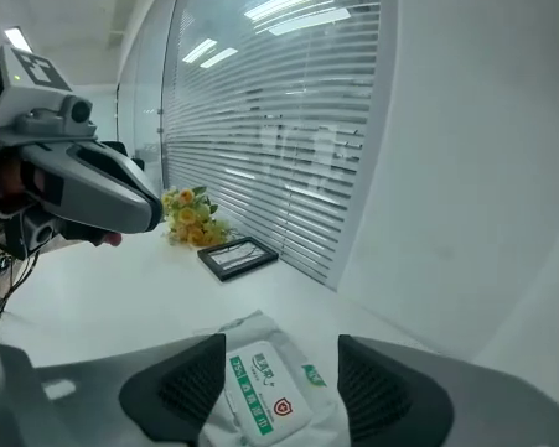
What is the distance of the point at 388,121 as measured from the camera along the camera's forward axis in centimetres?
25.7

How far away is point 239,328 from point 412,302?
0.956 ft

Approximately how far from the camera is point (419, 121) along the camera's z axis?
0.226m

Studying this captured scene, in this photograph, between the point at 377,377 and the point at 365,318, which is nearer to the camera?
the point at 377,377

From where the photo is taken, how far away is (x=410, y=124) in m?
0.236

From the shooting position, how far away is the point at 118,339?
0.630 ft

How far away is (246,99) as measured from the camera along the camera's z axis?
1.580 feet

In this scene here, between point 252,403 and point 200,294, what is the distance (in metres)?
0.226

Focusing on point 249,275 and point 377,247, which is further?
point 249,275

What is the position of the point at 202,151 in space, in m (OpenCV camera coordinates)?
(-0.302, -0.289, 0.700)

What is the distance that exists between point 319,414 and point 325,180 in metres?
0.385

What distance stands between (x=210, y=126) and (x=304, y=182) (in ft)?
1.484

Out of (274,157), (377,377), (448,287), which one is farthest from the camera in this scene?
(274,157)

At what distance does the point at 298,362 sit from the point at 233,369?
0.075 metres

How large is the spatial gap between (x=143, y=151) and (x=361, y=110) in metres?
1.896

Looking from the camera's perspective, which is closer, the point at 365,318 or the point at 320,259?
the point at 365,318

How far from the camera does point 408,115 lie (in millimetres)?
235

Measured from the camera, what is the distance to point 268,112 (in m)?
0.442

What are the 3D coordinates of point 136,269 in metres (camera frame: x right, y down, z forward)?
(-0.318, 0.096, 0.351)

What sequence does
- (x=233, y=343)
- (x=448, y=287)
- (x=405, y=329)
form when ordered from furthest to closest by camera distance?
1. (x=405, y=329)
2. (x=448, y=287)
3. (x=233, y=343)

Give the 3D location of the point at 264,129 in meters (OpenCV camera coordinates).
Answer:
(-0.038, -0.243, 0.463)

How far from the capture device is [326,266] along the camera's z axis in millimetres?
422

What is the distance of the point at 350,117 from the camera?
31.8cm
